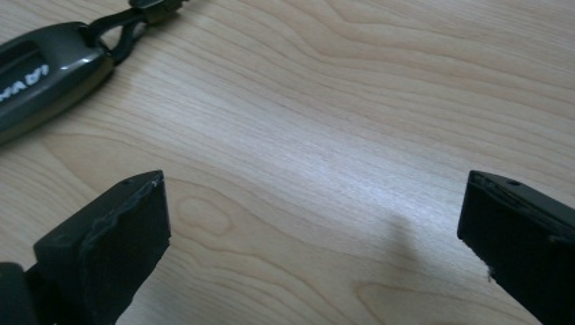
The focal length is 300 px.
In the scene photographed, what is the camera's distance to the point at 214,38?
155 mm

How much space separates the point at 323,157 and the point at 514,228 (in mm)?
75

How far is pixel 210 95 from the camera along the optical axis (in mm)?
143

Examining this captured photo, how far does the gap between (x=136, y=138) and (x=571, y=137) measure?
0.197 meters

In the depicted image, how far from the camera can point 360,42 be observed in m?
0.150

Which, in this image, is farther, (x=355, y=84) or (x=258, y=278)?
(x=355, y=84)

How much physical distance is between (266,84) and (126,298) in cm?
10.8

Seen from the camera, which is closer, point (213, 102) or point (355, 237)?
point (355, 237)

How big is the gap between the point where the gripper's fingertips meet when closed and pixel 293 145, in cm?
2.6

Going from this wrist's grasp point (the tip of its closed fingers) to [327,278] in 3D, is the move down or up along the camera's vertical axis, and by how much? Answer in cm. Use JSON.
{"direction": "down", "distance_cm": 3.9}

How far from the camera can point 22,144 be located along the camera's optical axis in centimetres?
13.9

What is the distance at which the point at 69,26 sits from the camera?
137mm

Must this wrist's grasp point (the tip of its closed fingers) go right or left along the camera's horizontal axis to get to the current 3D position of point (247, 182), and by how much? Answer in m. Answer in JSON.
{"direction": "left", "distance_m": 0.026}

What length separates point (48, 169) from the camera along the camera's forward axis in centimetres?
13.4

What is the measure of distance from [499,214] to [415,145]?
6.3 cm

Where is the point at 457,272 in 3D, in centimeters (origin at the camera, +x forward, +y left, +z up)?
(11.4, -6.7, -4.3)

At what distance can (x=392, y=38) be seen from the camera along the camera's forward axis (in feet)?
0.493

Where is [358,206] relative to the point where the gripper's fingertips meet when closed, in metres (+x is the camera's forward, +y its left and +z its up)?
(0.011, -0.021, -0.012)

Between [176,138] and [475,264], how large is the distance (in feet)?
0.449

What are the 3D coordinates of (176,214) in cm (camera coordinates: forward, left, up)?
(12.5, 4.7, -2.2)

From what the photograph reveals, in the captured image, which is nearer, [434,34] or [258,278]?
[258,278]

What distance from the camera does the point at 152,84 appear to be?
0.147 meters

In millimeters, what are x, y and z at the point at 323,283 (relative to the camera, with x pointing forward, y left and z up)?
(115, -14, -47)

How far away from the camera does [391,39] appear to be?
150mm
